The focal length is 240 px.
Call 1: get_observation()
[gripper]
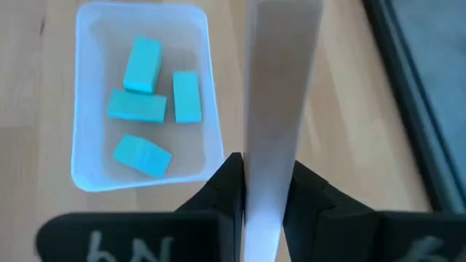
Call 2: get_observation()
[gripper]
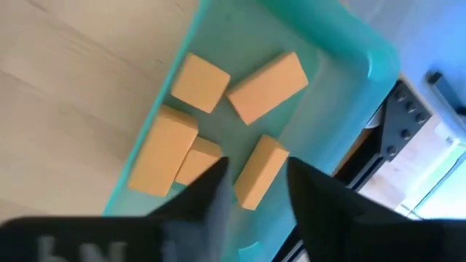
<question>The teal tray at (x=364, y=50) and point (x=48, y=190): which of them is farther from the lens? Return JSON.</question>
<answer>{"result": "point (x=48, y=190)"}</answer>
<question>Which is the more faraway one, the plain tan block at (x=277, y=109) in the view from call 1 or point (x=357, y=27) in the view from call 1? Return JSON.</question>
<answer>{"result": "point (x=357, y=27) in the view from call 1"}</answer>
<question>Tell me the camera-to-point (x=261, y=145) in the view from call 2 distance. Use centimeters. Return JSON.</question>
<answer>{"result_cm": 20.3}</answer>
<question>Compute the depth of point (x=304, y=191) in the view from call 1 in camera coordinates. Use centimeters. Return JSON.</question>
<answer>{"result_cm": 7.2}</answer>
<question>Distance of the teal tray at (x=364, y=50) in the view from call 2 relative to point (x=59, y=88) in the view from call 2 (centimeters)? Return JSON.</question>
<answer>{"result_cm": 20.8}</answer>
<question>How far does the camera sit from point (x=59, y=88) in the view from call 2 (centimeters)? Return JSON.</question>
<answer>{"result_cm": 15.9}</answer>
